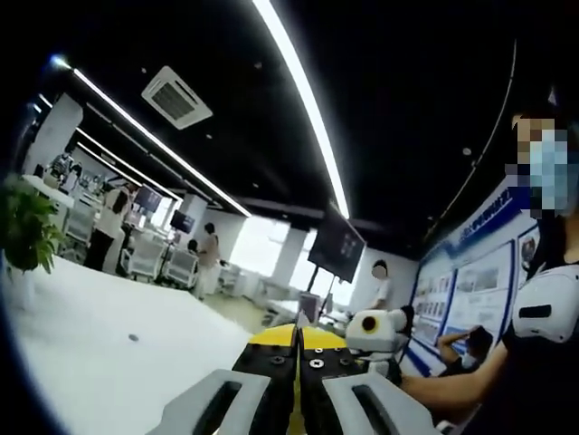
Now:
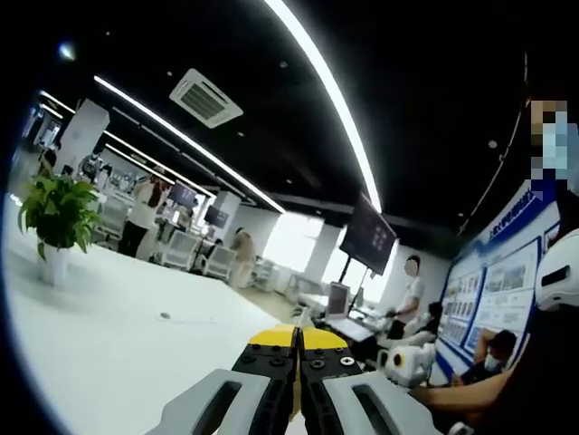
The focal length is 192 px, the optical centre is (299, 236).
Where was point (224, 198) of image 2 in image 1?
[191, 201]
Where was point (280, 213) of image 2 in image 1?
[246, 217]
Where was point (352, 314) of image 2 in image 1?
[322, 320]
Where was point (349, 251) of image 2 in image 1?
[318, 261]
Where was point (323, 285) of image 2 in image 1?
[291, 289]
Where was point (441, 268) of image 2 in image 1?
[410, 269]
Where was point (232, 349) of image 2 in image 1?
[205, 370]
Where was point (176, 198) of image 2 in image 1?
[143, 202]
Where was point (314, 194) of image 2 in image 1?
[280, 198]
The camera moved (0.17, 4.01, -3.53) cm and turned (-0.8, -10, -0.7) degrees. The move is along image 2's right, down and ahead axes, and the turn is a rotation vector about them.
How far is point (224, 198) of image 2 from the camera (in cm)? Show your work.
Match in image 1: (191, 201)
Lens distortion: too large to triangulate
Estimated depth ≈ 603.2 cm
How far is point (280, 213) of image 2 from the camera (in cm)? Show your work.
Match in image 1: (246, 217)
Lens distortion: small
Without the rotation = (246, 217) rotated by (0.8, 10, 0.7) degrees = (281, 215)
Parallax in y = 215 - 213 = 2 px, too small to triangulate
Estimated depth ≈ 626.9 cm
